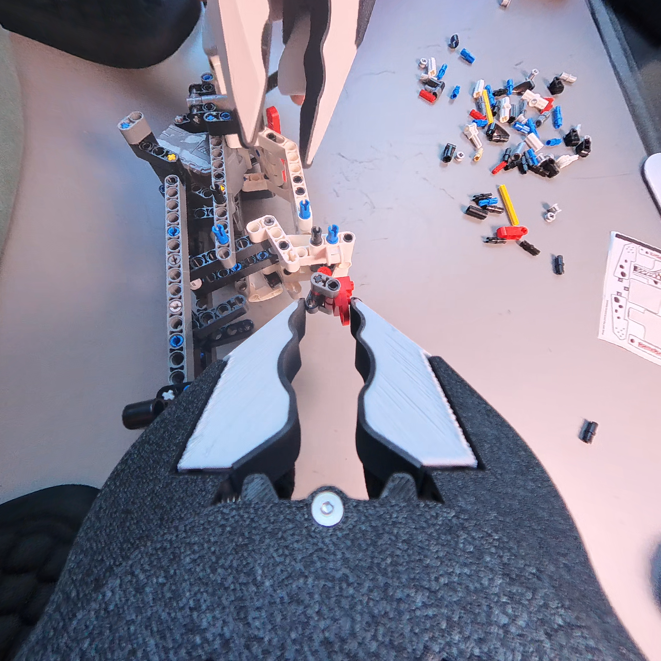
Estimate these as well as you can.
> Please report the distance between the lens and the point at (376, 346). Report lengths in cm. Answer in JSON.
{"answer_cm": 10.1}
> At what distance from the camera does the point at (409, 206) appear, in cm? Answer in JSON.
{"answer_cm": 23.1}
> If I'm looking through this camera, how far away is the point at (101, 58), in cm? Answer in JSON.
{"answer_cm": 22.3}
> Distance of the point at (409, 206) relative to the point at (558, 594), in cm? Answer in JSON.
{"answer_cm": 23.8}
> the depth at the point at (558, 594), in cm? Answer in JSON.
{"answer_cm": 4.3}
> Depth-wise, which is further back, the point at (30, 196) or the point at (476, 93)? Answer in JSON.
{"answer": "point at (476, 93)"}
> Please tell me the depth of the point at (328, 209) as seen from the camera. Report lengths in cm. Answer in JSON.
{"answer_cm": 22.1}
